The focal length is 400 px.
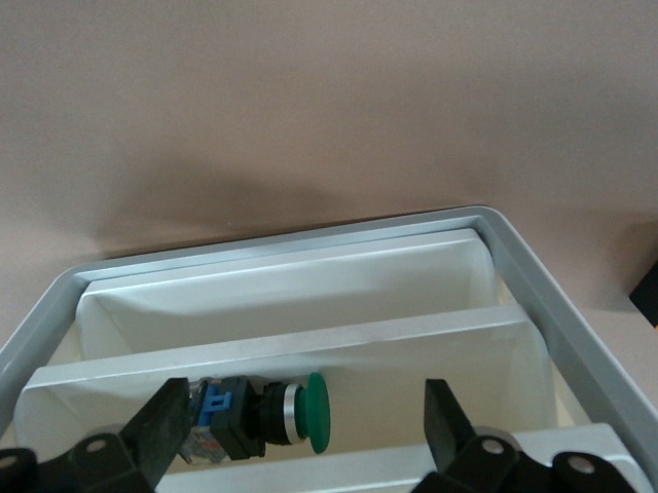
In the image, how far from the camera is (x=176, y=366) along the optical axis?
194mm

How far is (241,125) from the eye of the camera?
21.9cm

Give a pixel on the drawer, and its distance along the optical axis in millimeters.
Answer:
(308,344), 195 millimeters

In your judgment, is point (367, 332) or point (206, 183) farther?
point (206, 183)

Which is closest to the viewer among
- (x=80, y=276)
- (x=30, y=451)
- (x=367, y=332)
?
(x=30, y=451)

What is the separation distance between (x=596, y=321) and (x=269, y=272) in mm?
268

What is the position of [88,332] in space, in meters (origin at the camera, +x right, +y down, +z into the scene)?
(-0.150, 0.050, 0.243)

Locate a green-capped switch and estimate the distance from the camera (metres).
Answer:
(269, 415), 0.192 metres

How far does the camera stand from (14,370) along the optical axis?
0.20 metres

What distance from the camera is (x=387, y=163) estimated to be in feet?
0.77

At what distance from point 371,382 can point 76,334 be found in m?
0.18

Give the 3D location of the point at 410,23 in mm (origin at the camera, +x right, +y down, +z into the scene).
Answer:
(38, -110, 191)

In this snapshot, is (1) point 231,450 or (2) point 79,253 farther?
(2) point 79,253

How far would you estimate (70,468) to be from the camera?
0.10m

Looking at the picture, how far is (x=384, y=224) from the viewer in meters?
0.25

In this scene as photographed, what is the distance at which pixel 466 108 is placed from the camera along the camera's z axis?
8.51 inches

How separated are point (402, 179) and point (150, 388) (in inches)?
7.14

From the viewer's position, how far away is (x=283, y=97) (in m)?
0.21

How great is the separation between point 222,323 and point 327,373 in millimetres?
102
